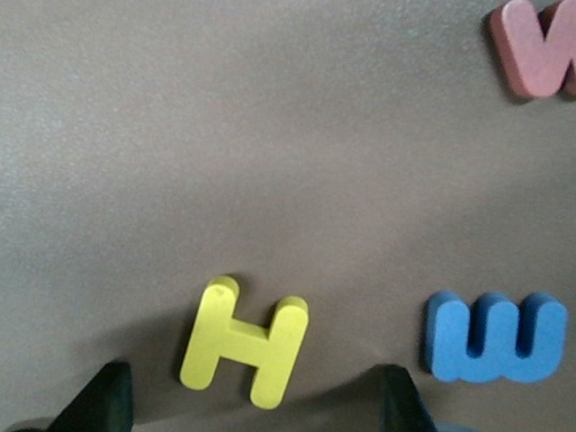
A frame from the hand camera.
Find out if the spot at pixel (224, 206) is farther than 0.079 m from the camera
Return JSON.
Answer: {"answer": true}
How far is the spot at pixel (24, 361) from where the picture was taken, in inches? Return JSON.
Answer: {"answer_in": 5.8}
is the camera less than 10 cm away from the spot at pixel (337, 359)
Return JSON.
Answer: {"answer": false}
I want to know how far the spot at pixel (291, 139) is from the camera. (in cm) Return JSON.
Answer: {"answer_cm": 13.6}
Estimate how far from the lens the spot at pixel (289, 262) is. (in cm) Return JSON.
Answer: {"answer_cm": 14.3}
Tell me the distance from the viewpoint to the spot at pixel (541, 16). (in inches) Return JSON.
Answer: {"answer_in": 5.1}
